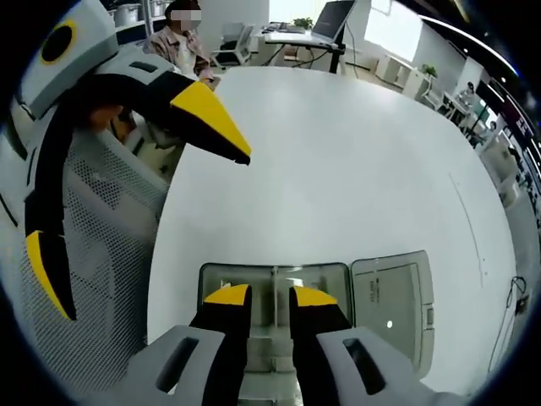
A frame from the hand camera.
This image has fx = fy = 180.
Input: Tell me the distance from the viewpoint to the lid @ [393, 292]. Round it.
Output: It's 13cm away.
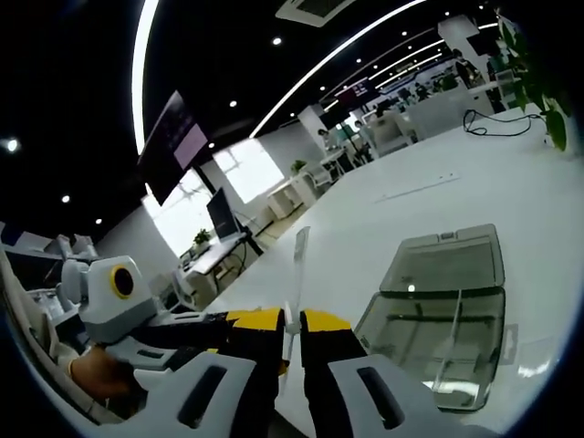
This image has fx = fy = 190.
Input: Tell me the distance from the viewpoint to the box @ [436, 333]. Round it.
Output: It's 14cm away.
